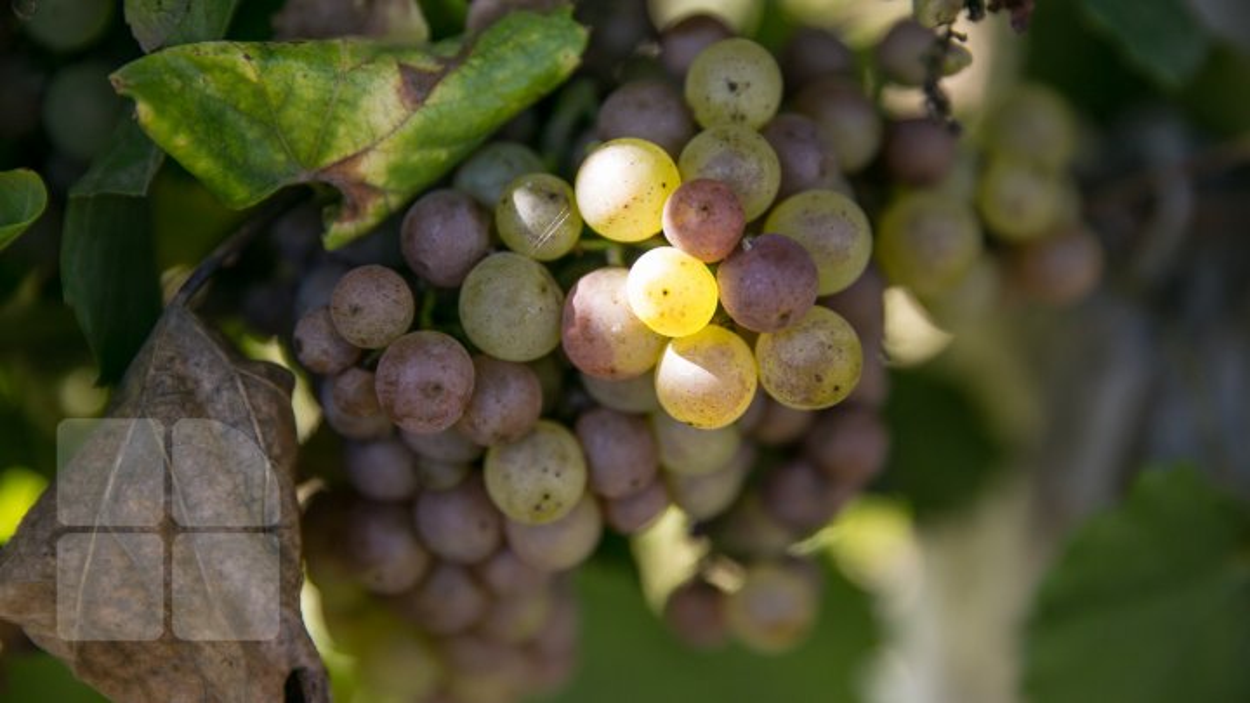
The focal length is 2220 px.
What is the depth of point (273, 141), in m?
0.32
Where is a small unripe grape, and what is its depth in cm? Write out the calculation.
Position in the image: (809, 361)
Endpoints: (761, 381), (858, 341)
Size in pixels = √((858 - 761)² + (381 - 341)²) = 105 px
True size ≈ 1.5 cm
Distance from the camera = focal length × true size / size in pixels = 2220 × 1.5 / 105 = 31.7 cm
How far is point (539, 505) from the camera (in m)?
0.33
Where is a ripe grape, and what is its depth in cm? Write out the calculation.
Position in the image: (606, 328)
Endpoints: (582, 276), (631, 377)
Size in pixels = √((631 - 582)² + (377 - 276)²) = 112 px
True size ≈ 1.6 cm
Distance from the camera = focal length × true size / size in pixels = 2220 × 1.6 / 112 = 31.7 cm
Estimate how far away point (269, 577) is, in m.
0.31
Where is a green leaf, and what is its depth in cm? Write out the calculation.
Position in the image: (342, 110)
Endpoints: (148, 134), (575, 65)
Size in pixels = √((575 - 148)² + (134 - 65)²) = 433 px
True size ≈ 6.2 cm
Distance from the camera = focal length × true size / size in pixels = 2220 × 6.2 / 433 = 31.8 cm
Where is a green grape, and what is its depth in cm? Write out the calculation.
Position in the image: (511, 308)
Endpoints: (483, 259), (540, 354)
Size in pixels = √((540 - 483)² + (354 - 259)²) = 111 px
True size ≈ 1.6 cm
Distance from the camera = focal length × true size / size in pixels = 2220 × 1.6 / 111 = 32.0 cm
